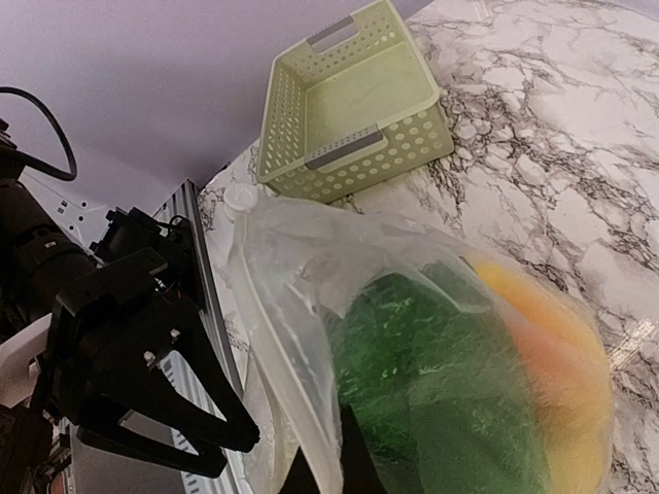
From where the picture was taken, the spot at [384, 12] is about 44.8 centimeters away.
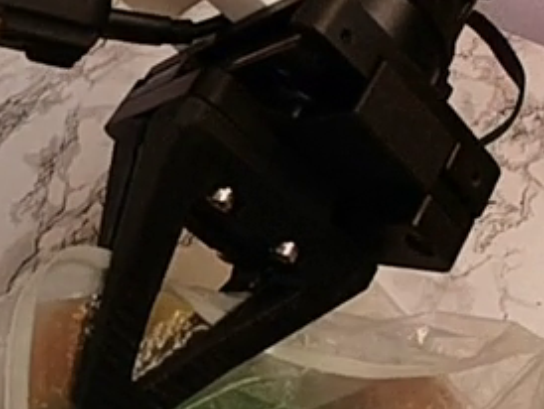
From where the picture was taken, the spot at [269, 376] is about 18.3 centimeters away.
